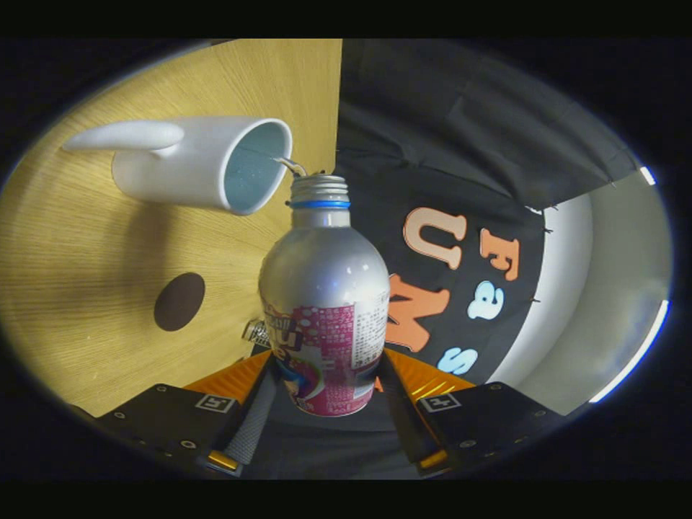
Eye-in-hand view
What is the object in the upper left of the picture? It is a white mug with a handle.
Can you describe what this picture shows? A gripper holds a silver metal bottle and pours liquid from it into a white mug on a wooden surface, with colourful letters on a black cloth to the right.
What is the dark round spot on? The dark round spot is on the light wooden surface.
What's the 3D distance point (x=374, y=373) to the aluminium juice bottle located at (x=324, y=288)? 7.8 cm
